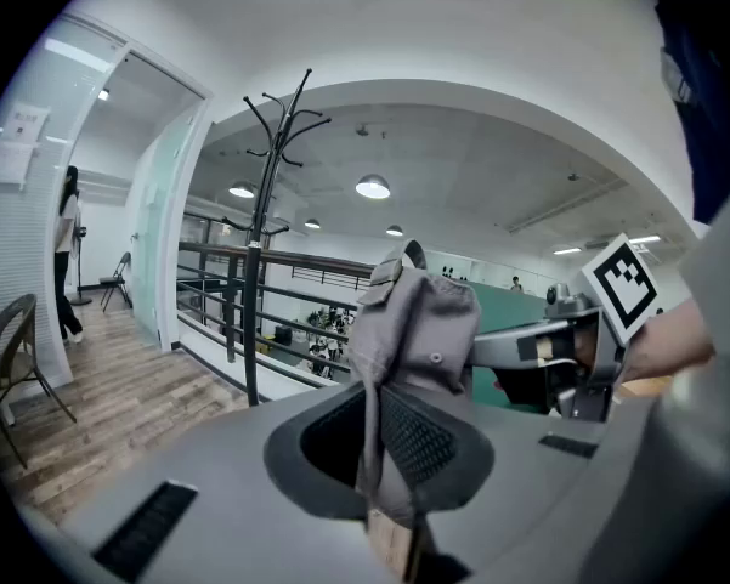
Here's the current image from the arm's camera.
direct distance the grey cap at pixel (417, 330)–pixel (335, 169) (meters): 4.63
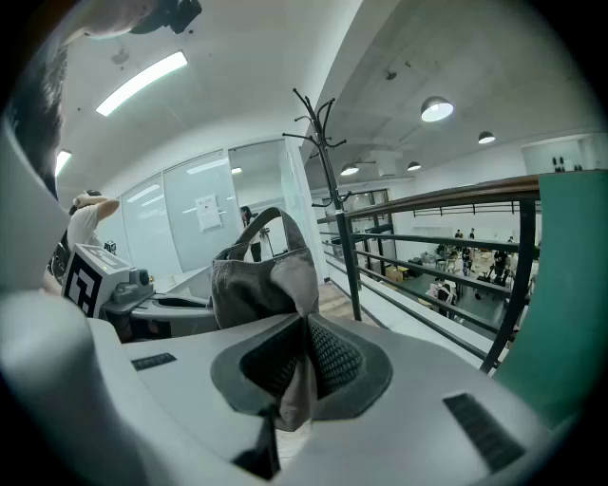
direct distance pixel (385, 196)–pixel (228, 273) (meters): 7.13
